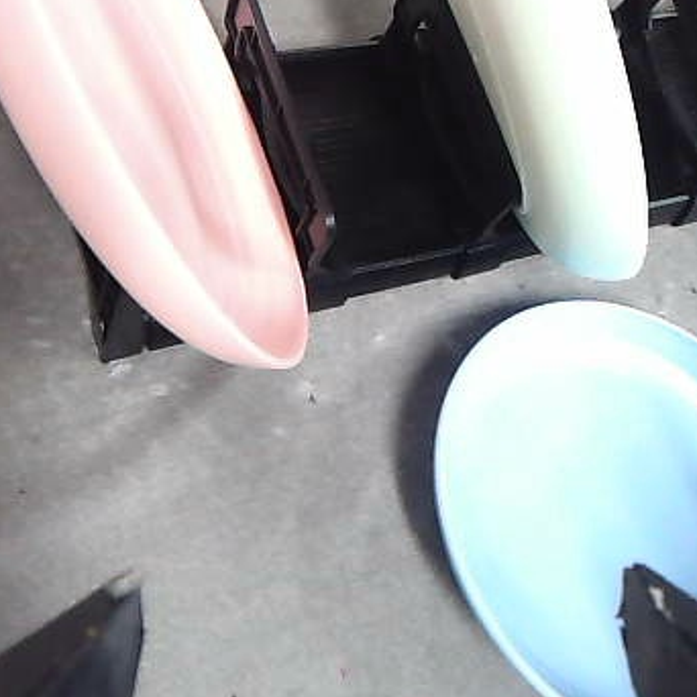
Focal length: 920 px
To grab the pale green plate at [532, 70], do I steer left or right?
right
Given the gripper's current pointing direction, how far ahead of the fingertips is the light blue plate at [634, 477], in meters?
approx. 0.287 meters
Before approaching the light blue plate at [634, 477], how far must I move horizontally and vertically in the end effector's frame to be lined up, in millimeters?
117 millimeters right, 127 millimeters down
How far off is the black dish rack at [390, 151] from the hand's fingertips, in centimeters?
approx. 33.1 centimeters
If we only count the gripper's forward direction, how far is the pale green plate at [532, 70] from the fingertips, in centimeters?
approx. 18.8 centimeters
